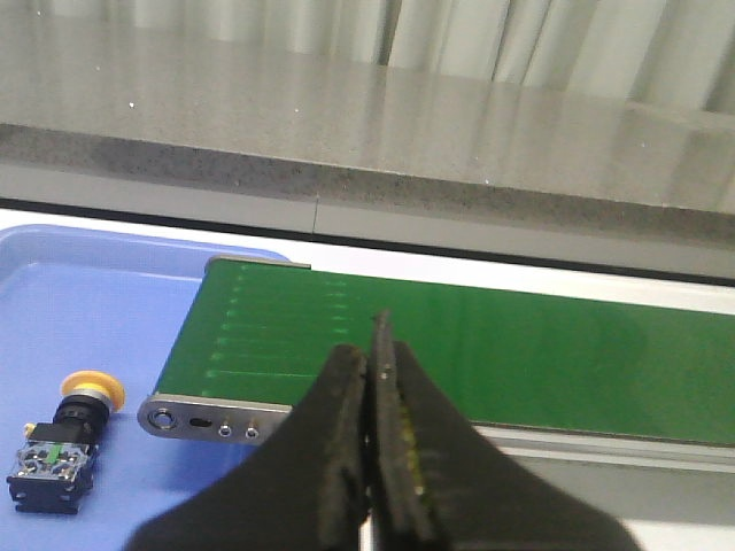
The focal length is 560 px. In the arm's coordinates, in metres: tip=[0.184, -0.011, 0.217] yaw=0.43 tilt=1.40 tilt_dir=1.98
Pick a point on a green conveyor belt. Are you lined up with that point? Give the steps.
Green conveyor belt: pixel (519, 358)
Going straight down, the gripper lands: below the picture
Offset right in the picture ~ 0.129 m
Offset up in the picture ~ 0.204 m
Picture right, in the arm's axes = (cos(yaw), sin(yaw)) = (cos(0.43), sin(0.43)) = (0.909, 0.417)
Picture up, in the arm's axes = (-sin(yaw), cos(yaw)) = (-0.417, 0.909)
Move = offset right * picture right + offset up * picture up = 0.129 * (0.909, 0.417) + 0.204 * (-0.417, 0.909) = (0.032, 0.239) m
New position = tip + move = (0.184, -0.011) + (0.032, 0.239) = (0.216, 0.228) m
Length of the move = sqrt(0.032**2 + 0.239**2) = 0.241 m
Lined up (within 0.02 m)? 0.241 >= 0.02, so no
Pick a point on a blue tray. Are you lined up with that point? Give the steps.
Blue tray: pixel (93, 299)
Going straight down, the gripper lands: below the picture
Offset right in the picture ~ -0.185 m
Offset up in the picture ~ 0.297 m
Picture right, in the arm's axes = (cos(yaw), sin(yaw)) = (cos(0.43), sin(0.43)) = (0.909, 0.417)
Picture up, in the arm's axes = (-sin(yaw), cos(yaw)) = (-0.417, 0.909)
Move = offset right * picture right + offset up * picture up = -0.185 * (0.909, 0.417) + 0.297 * (-0.417, 0.909) = (-0.292, 0.193) m
New position = tip + move = (0.184, -0.011) + (-0.292, 0.193) = (-0.108, 0.182) m
Length of the move = sqrt((-0.292)**2 + 0.193**2) = 0.350 m
Lined up (within 0.02 m)? 0.350 >= 0.02, so no
